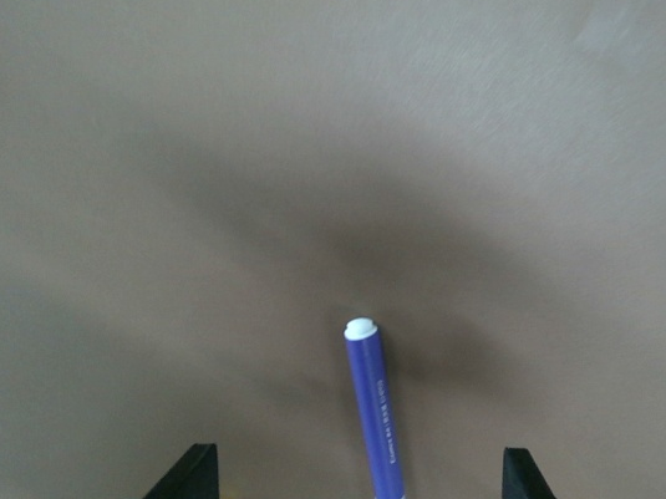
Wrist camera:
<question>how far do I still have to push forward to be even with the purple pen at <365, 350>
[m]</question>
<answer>Approximately 0.060 m</answer>
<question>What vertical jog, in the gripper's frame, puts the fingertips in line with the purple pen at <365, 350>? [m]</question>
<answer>Up: 0.023 m</answer>
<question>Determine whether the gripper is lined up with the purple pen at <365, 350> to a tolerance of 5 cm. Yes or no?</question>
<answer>Yes</answer>
